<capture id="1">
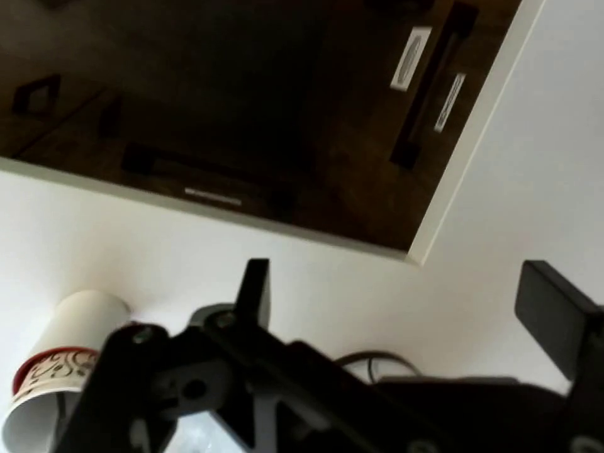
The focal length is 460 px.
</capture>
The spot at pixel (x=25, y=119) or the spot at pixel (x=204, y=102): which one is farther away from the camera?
The spot at pixel (x=204, y=102).
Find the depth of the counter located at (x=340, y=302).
Approx. 55.5 cm.
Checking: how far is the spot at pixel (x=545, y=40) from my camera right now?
Approx. 48.2 cm.
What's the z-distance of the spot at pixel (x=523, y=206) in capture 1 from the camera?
Approx. 56.2 cm.
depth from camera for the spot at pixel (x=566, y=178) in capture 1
Approx. 56.1 cm.
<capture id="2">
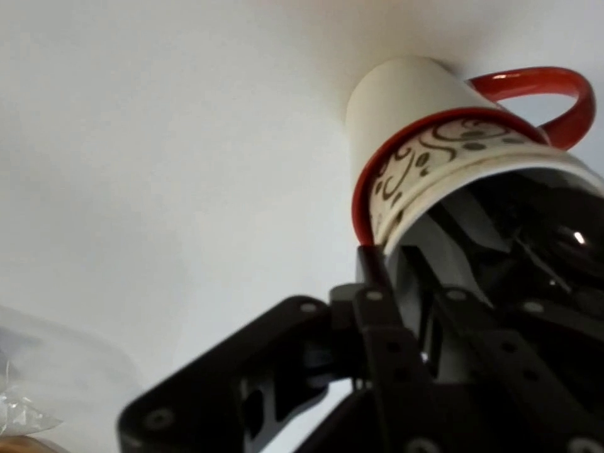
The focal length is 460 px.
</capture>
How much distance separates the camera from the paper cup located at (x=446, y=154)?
Approx. 16.5 cm.
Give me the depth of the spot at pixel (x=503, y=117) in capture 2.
Approx. 18.0 cm.
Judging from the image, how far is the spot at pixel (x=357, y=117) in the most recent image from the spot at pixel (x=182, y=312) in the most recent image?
Approx. 22.4 cm.
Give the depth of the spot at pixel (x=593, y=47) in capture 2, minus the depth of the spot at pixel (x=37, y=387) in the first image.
-7.5 cm.
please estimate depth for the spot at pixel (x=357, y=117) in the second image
Approx. 24.5 cm.
